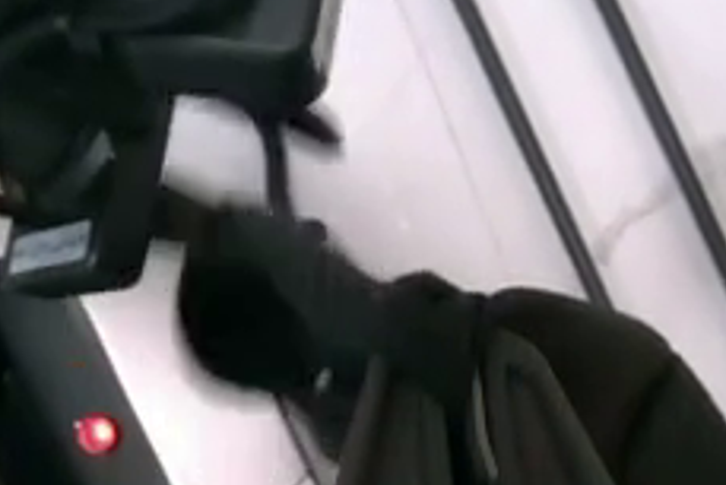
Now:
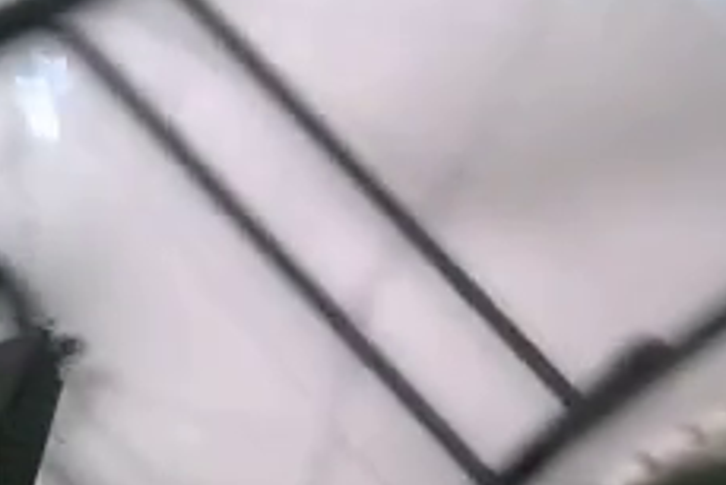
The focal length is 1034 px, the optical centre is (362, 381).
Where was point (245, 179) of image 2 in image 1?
[530, 75]
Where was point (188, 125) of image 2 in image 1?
out of view
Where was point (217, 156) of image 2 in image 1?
[508, 43]
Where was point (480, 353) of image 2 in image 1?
[711, 329]
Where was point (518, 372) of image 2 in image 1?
out of view
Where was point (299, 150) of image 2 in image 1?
[596, 57]
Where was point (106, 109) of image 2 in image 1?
out of view
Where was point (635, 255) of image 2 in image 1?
out of view
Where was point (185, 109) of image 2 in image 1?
out of view
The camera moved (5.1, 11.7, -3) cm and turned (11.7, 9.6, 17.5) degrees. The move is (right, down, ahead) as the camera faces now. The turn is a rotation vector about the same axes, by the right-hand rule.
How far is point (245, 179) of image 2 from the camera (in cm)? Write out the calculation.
Same point in image 1: (530, 75)
Lens distortion: small
Without the rotation = (530, 75) rotated by (-11.7, -9.6, -17.5) degrees = (291, 285)
Parallax in y = 285 − 179 = 106 px
Pixels from centre = 285 − 381 = -96 px
Depth = (focal length × move down − pixels from centre × move ahead) ÷ parallax = (1034 × 11.7 − (-96) × (-3)) ÷ 106 = (12097.8 − 288) ÷ 106 = 11809.8 ÷ 106 = 111.4 cm
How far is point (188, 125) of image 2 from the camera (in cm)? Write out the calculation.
Same point in image 1: out of view, so can't triangulate
Depth ≈ 112.9 cm
